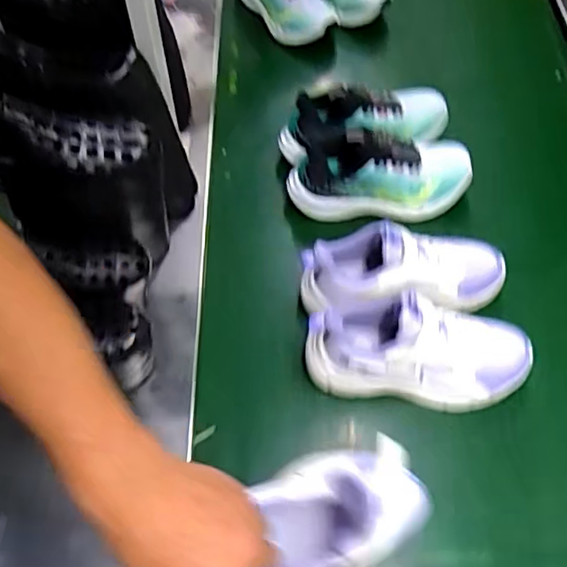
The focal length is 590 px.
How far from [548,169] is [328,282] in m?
0.707

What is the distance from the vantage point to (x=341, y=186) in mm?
742

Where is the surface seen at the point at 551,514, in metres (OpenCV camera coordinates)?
(0.268, 0.231, 0.589)

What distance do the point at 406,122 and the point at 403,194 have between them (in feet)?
0.360

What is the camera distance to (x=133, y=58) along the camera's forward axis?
22.67 inches

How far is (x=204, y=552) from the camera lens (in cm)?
35.0

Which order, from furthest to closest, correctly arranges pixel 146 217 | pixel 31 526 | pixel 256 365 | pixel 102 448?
pixel 256 365 → pixel 31 526 → pixel 146 217 → pixel 102 448

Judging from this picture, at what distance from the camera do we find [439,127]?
0.816 meters

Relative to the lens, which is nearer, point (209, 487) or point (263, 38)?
point (209, 487)

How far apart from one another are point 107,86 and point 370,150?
0.999ft

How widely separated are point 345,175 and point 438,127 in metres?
0.181

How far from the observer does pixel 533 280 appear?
0.936m

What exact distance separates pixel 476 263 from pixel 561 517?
11.02 inches

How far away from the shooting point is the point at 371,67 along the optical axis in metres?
0.994

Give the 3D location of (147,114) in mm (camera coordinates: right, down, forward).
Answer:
(-132, -163, 569)

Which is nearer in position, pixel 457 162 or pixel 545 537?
pixel 545 537

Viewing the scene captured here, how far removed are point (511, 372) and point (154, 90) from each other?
47.1 cm

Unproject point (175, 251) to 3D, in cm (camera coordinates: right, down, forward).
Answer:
(-14.1, -4.2, 76.4)

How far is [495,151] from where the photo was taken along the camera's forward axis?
1.144m

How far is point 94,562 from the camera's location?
0.728m

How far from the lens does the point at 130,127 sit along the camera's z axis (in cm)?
53.0

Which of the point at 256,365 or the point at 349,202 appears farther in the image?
the point at 256,365

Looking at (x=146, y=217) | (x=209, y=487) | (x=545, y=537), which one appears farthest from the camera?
(x=146, y=217)
